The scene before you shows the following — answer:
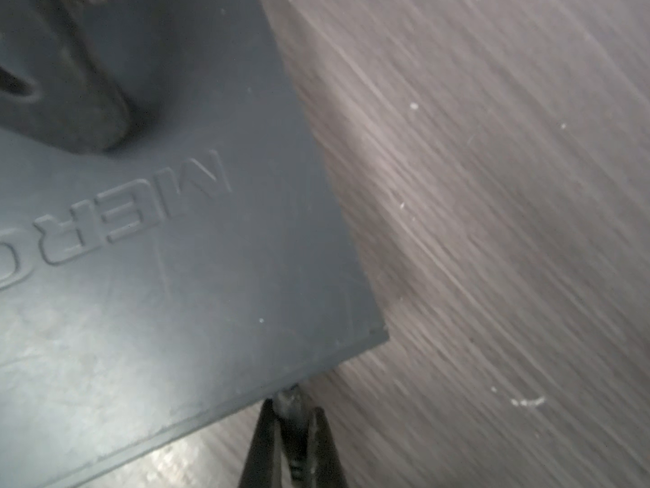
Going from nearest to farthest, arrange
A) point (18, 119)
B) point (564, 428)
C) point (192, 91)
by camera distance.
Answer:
1. point (18, 119)
2. point (192, 91)
3. point (564, 428)

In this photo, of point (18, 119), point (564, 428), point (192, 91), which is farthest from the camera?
point (564, 428)

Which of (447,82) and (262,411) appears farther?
(447,82)

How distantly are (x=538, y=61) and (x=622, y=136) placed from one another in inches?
1.59

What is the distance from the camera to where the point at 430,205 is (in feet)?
0.36

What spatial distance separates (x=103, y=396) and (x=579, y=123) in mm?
174

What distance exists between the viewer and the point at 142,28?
0.08 meters

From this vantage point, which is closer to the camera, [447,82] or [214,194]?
[214,194]

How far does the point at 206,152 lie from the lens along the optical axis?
0.08 m

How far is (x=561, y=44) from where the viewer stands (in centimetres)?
12.0

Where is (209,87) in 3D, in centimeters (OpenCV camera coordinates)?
(-3.3, -4.1, 8.4)

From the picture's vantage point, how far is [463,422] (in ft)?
0.34

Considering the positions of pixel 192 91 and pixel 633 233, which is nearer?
pixel 192 91

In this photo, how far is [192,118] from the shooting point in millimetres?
82

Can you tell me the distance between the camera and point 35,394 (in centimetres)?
7.2

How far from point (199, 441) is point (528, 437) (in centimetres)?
10.9

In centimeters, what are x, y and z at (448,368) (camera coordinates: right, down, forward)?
(4.1, 4.0, 10.5)

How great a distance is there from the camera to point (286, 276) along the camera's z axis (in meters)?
0.08

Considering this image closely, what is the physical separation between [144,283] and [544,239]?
13.1 centimetres

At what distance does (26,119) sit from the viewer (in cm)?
6.3

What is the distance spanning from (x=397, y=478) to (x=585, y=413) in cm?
6.9

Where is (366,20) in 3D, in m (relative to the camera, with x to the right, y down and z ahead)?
(0.014, -0.075, 0.111)

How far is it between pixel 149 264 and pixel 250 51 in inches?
2.46
